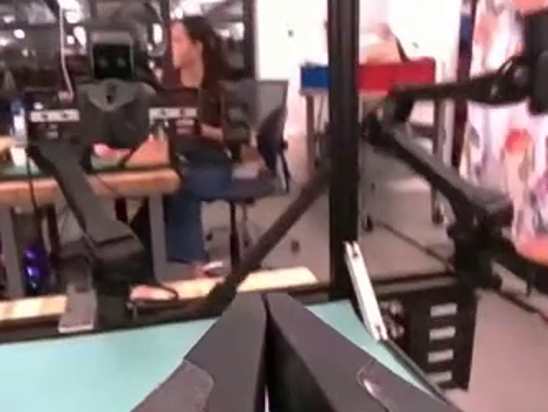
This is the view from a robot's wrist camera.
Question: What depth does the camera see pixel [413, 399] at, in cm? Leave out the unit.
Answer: 7

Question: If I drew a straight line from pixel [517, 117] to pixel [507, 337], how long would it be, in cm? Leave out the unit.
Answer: 69

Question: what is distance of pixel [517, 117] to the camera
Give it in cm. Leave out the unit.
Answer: 179

